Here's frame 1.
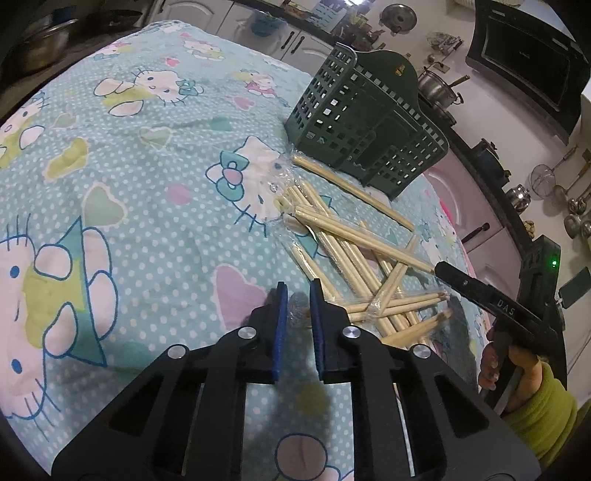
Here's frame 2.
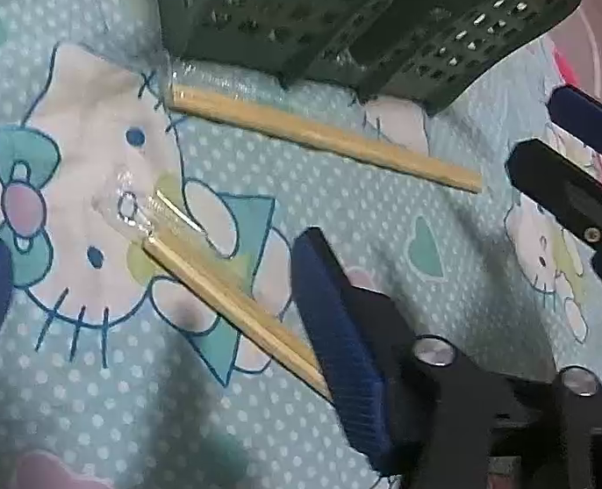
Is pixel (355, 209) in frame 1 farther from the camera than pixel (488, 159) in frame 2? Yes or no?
No

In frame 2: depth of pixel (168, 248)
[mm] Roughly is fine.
About 167 mm

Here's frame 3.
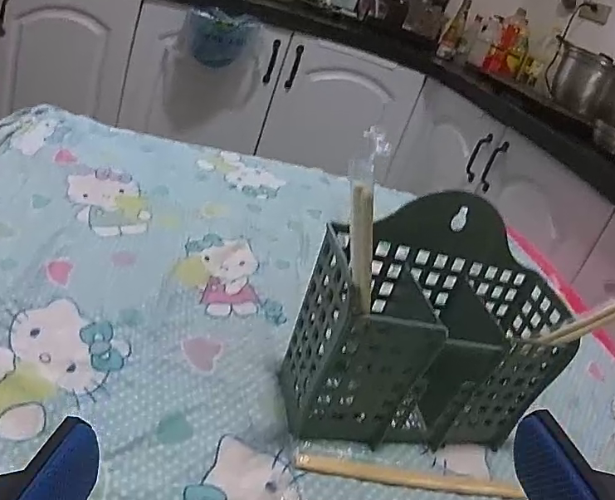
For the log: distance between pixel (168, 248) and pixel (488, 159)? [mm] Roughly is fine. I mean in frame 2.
About 226 mm

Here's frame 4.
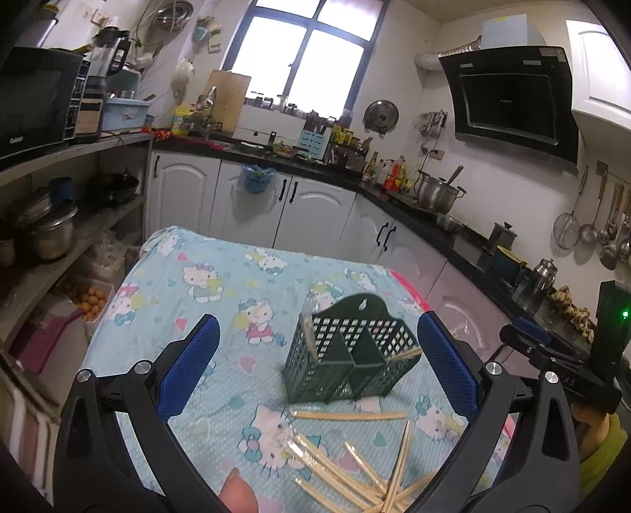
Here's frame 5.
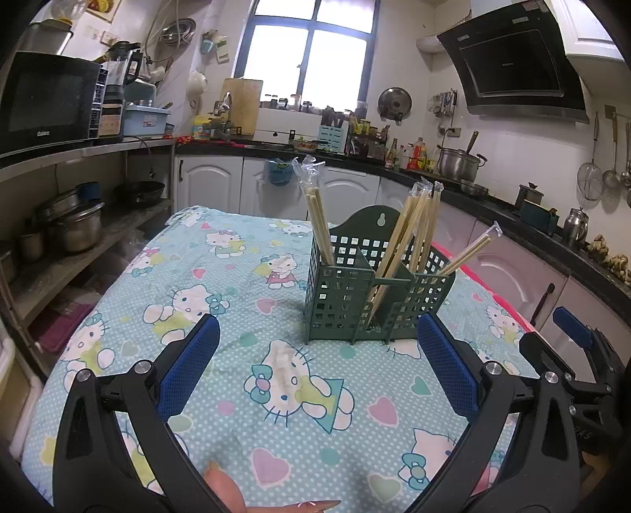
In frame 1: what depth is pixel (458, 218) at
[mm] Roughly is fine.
About 546 mm

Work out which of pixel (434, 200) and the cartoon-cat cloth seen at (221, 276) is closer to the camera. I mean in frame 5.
Pixel (434, 200)

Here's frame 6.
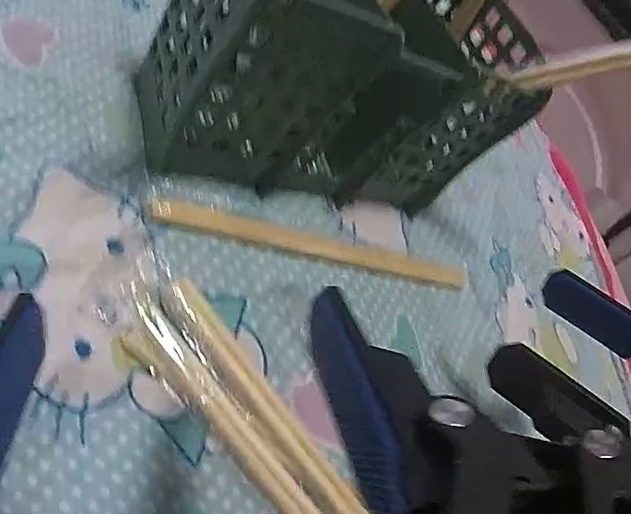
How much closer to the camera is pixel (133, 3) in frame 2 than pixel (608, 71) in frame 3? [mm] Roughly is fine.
856 mm

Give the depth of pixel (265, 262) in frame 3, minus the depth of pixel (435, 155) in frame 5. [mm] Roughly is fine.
-1141 mm

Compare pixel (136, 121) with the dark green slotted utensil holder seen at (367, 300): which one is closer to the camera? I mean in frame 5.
The dark green slotted utensil holder seen at (367, 300)

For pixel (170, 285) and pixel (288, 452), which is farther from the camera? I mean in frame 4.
Pixel (170, 285)

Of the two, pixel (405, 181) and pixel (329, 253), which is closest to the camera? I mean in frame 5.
Pixel (329, 253)

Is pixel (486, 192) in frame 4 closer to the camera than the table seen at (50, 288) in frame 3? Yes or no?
No

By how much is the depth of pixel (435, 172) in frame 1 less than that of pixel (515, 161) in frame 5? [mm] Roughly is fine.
292 mm

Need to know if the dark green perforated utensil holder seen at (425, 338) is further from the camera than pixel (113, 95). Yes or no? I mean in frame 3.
No

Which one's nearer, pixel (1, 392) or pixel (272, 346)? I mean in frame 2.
Pixel (1, 392)

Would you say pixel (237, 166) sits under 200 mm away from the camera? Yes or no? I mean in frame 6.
No

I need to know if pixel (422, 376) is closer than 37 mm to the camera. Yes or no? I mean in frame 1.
No

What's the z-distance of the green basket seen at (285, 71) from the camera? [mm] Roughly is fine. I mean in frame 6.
About 194 mm

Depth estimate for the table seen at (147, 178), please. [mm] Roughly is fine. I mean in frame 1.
About 116 mm

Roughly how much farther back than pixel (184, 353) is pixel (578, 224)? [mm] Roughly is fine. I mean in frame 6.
About 284 mm

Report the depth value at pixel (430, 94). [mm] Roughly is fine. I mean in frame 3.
About 1387 mm

